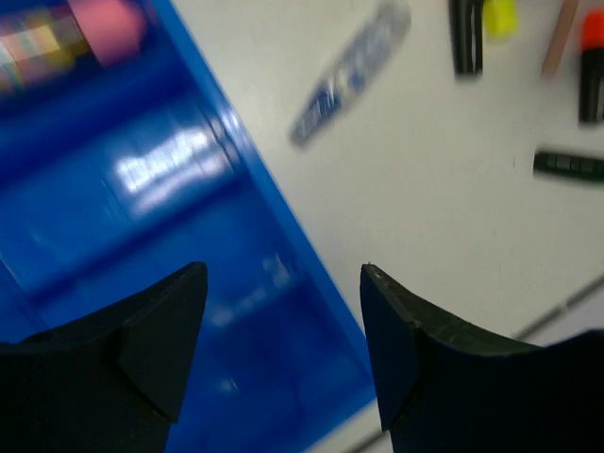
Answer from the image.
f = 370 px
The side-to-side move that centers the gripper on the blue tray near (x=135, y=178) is twelve centimetres to the left.
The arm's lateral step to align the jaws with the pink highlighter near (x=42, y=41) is sixteen centimetres to the left.
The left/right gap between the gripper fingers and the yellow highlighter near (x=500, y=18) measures nineteen centimetres to the right.
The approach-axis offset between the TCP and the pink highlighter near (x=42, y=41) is sixteen centimetres.
